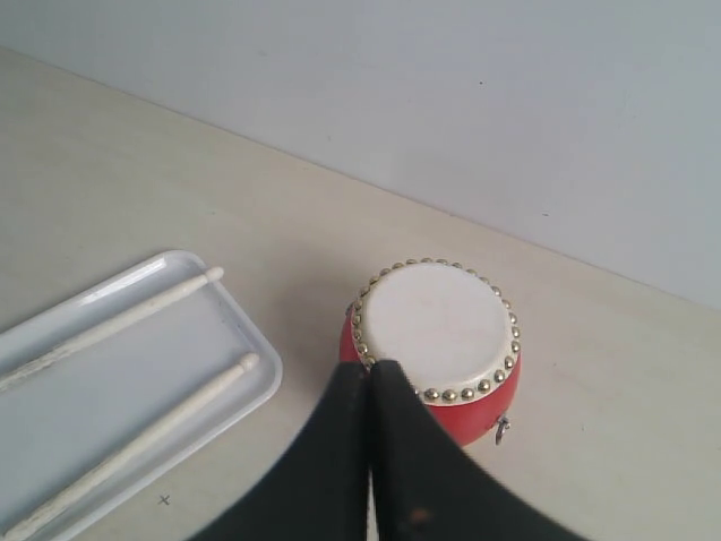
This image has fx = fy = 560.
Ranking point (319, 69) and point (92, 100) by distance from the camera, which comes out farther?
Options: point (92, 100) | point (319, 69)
point (92, 100)
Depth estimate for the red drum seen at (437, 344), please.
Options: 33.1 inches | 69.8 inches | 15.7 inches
15.7 inches
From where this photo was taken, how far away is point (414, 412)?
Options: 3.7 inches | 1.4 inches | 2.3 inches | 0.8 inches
3.7 inches
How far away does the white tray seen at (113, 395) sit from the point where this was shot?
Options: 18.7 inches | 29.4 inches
18.7 inches
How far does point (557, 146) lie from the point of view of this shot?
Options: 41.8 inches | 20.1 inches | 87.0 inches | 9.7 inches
20.1 inches
